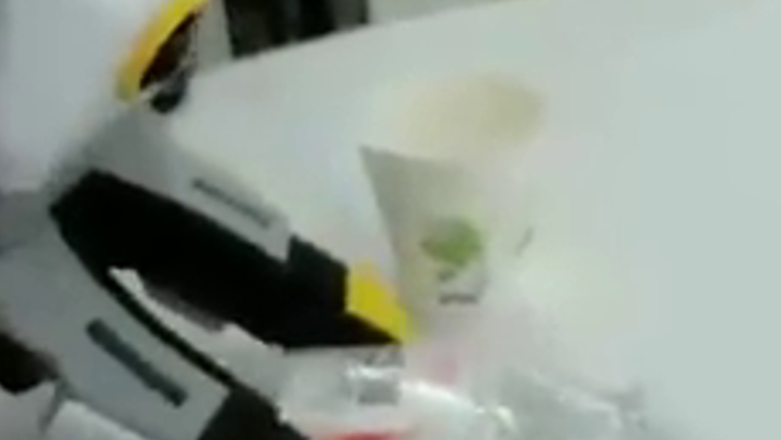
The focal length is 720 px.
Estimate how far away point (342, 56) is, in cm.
55.5
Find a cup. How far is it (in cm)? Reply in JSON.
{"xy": [462, 162], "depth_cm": 23.2}
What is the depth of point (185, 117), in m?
0.508
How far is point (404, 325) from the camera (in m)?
0.217
